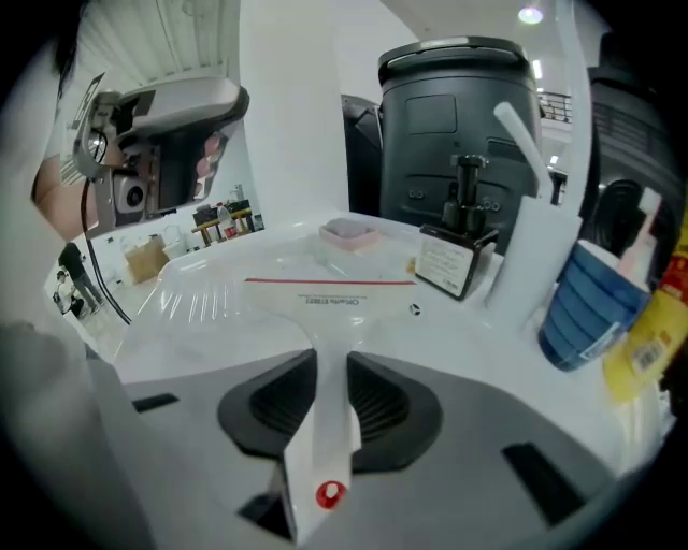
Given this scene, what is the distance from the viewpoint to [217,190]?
2.493 m

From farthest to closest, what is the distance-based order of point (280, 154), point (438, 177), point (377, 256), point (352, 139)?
point (352, 139), point (438, 177), point (280, 154), point (377, 256)

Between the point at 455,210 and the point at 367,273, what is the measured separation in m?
0.161

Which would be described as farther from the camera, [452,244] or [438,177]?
[438,177]

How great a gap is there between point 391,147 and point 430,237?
0.498m

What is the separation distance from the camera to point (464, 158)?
10.1 centimetres

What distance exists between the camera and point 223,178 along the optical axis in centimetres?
246.9

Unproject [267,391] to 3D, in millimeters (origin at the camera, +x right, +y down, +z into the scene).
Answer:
(-32, 54, 62)

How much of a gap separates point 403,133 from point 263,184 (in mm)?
450

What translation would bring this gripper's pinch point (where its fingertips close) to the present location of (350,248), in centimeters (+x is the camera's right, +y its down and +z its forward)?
(3.1, -9.9, 17.5)

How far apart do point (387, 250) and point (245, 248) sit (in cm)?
30.2

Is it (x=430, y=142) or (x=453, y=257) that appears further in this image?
(x=430, y=142)

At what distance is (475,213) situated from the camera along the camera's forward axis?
0.115 m

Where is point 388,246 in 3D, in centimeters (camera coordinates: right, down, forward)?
(9.0, -5.0, 27.7)

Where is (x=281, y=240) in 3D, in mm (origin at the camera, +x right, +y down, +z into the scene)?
(-131, -82, 363)

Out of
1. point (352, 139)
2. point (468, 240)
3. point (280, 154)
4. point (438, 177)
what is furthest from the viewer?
point (352, 139)

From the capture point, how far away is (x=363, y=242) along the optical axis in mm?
282

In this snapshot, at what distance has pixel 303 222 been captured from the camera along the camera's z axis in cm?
42.2

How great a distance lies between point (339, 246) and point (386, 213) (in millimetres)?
378

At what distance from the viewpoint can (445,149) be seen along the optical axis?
0.340 metres

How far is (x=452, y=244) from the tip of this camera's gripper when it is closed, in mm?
141

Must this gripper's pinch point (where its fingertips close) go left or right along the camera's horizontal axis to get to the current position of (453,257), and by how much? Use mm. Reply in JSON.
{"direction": "right", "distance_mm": 117}

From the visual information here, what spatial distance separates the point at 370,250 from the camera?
27.8 centimetres

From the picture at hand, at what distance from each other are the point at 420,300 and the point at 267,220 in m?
0.382

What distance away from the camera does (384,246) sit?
0.917 ft
